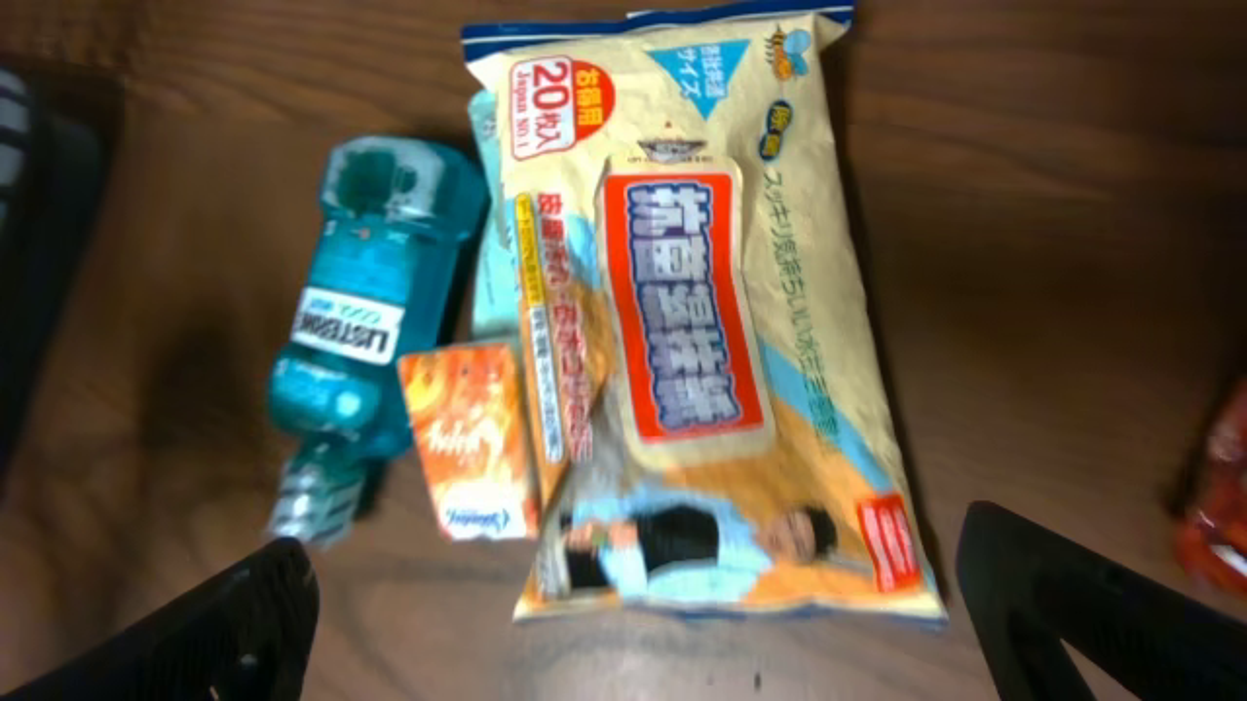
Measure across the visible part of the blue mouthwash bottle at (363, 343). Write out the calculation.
Physical size ≈ 17.0 cm
Edge pixels: (310, 541), (418, 141)
Size in pixels = sqrt((418 - 310)^2 + (541 - 141)^2) = 414 px
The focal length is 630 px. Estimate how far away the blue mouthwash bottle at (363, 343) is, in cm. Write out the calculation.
Depth = focal length * physical size / size in pixels = 630 * 17.0 / 414 = 25.9 cm
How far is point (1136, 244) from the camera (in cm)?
20.1
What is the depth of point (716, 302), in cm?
19.8
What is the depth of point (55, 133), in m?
0.36
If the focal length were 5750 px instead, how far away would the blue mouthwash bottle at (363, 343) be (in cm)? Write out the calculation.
Depth = focal length * physical size / size in pixels = 5750 * 17.0 / 414 = 236.1 cm
